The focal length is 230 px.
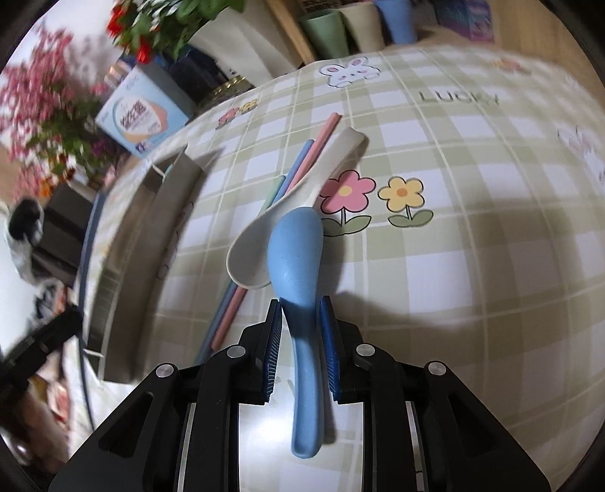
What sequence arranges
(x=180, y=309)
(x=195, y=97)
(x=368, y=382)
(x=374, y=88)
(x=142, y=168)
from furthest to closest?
(x=195, y=97) → (x=142, y=168) → (x=374, y=88) → (x=180, y=309) → (x=368, y=382)

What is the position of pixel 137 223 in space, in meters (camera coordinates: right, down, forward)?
(-0.218, -0.038, 0.262)

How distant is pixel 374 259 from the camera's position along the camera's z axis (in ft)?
0.423

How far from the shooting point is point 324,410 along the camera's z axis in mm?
103

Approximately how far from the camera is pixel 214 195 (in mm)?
225

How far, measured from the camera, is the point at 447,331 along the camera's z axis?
0.095 m

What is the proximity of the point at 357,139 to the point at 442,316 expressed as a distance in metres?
0.140

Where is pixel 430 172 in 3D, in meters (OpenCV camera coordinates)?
(0.090, -0.054, 0.135)

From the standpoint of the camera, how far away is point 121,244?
24.2 cm

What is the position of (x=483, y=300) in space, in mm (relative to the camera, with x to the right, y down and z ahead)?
(96, 25, 91)

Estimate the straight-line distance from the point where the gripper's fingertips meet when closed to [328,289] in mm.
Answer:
22

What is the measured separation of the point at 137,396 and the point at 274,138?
24.1 cm

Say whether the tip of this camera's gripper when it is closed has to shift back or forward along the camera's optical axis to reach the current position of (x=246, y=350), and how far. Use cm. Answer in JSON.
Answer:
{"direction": "back", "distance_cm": 5.1}

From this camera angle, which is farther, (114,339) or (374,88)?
(374,88)

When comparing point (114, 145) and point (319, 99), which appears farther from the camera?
point (114, 145)

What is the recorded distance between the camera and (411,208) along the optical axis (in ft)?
0.430

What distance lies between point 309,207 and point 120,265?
0.856 ft

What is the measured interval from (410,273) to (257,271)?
90 mm

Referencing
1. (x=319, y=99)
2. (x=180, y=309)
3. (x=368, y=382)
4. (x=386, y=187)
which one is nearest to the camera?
(x=368, y=382)

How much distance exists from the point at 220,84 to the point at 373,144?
628 millimetres

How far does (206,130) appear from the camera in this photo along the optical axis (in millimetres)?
332

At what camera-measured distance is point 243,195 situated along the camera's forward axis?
0.667 feet

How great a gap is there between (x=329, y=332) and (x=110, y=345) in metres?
0.211

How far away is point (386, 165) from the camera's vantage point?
152 millimetres

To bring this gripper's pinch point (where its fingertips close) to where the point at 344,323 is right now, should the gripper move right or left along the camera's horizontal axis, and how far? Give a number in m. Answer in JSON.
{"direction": "right", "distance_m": 0.019}

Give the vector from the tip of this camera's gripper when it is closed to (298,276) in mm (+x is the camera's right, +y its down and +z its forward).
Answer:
(-1, -24, -10)

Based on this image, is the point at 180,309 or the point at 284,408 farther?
the point at 180,309
